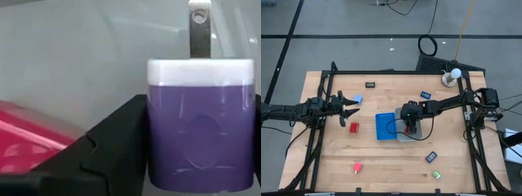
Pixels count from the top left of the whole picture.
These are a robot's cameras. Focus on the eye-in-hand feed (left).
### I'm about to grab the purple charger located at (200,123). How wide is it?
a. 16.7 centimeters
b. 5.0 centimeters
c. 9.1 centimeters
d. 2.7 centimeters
d

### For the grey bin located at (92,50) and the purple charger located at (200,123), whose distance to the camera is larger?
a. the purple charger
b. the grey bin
b

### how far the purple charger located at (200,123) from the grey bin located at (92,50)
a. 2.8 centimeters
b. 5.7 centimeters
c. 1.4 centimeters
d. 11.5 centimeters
b

